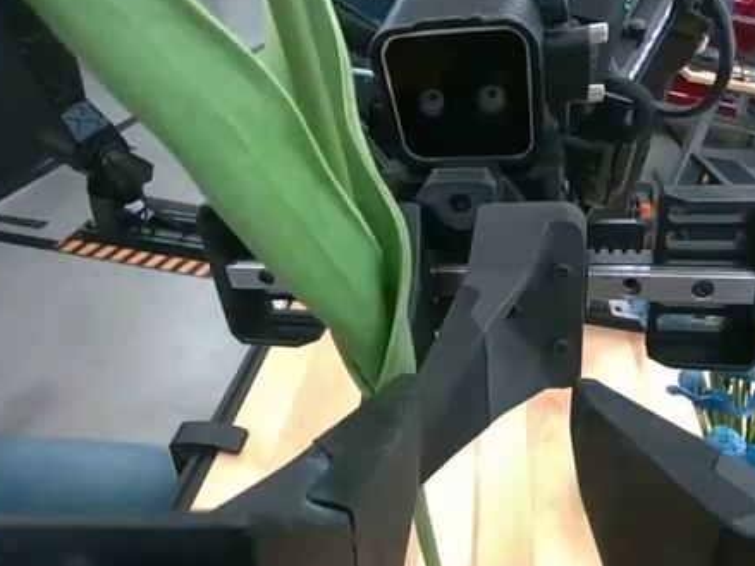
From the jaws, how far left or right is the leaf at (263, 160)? 4.1 centimeters left.
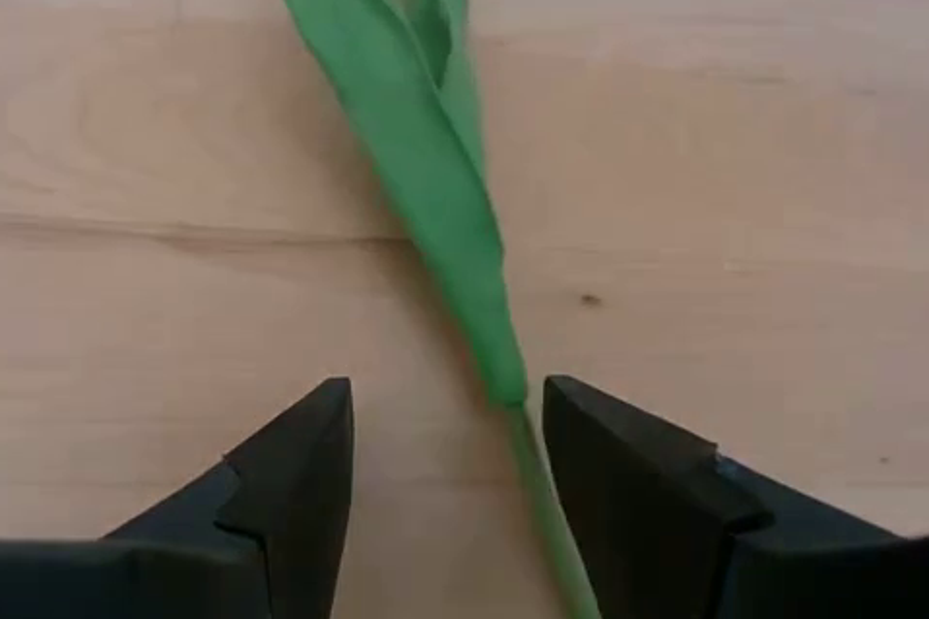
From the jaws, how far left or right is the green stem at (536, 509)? 1.8 centimeters right.
